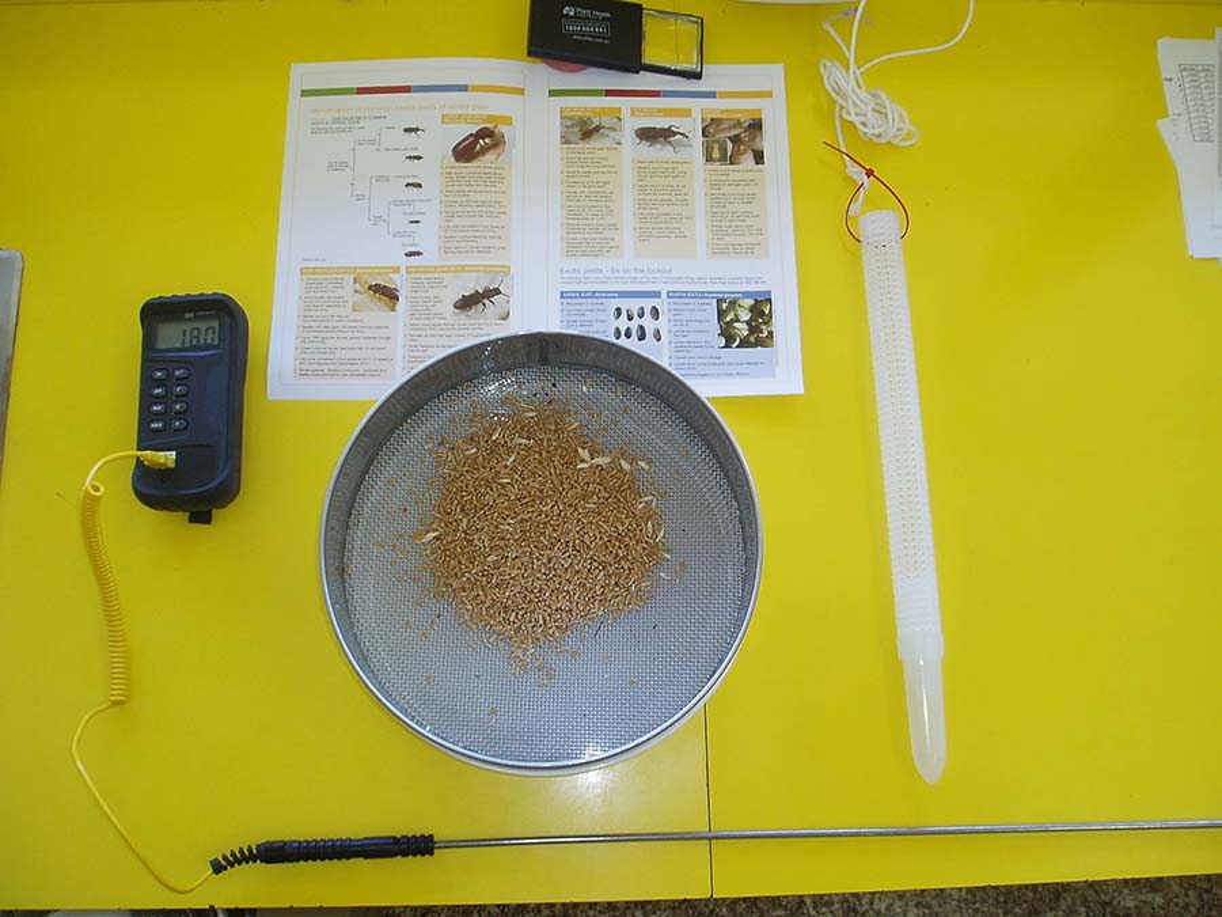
Q1. What width must the gripper clear to close on the yellow coiled cable?
A1. 12 millimetres

Q2. please estimate depth for the white perforated plastic tube
A2. 869 millimetres

Q3. is the digital thermometer over 50 millimetres wide
Answer yes or no.
A3. Yes

Q4. Roughly how long would you say the digital thermometer is?
A4. 164 millimetres

